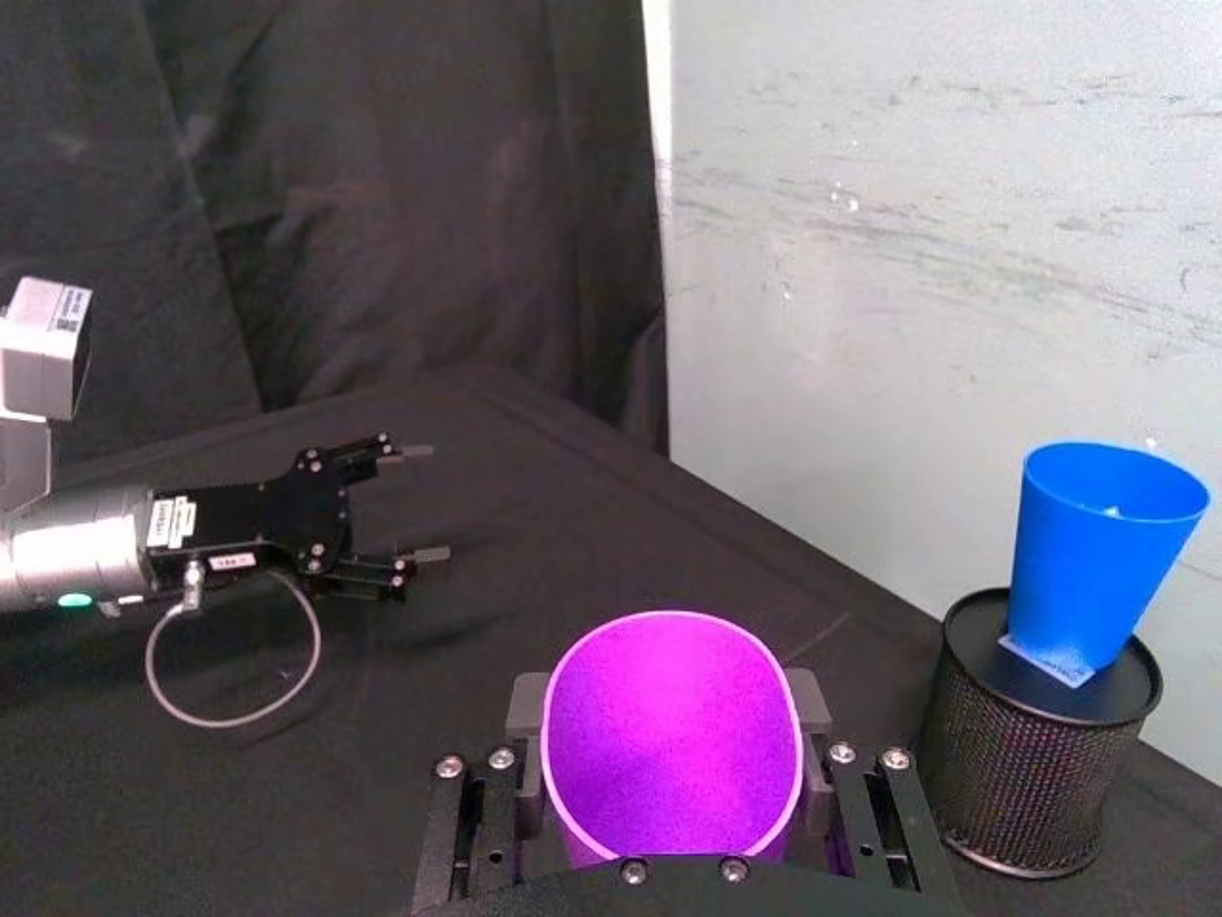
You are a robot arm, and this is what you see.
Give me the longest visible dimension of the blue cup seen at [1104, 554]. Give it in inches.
Around 3.7 in
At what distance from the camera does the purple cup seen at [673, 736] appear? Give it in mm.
Around 168 mm
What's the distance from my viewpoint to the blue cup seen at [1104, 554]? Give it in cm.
Around 27.7 cm
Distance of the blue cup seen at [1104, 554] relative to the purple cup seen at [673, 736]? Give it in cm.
Around 20.3 cm
